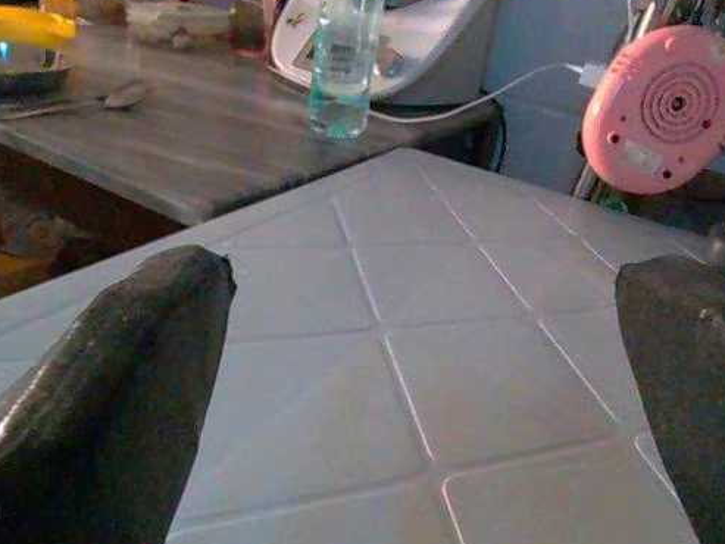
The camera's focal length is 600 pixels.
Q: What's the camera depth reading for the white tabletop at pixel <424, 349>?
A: Approximately 0.325m
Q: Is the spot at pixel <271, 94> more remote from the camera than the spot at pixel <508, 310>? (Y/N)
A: Y
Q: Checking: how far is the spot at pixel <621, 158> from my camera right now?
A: Approximately 0.516m
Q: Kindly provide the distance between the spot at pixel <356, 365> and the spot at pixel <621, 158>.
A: Approximately 0.349m
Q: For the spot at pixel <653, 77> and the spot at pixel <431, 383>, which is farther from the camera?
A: The spot at pixel <653, 77>
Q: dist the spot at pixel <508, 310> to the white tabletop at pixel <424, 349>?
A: Approximately 0.079m
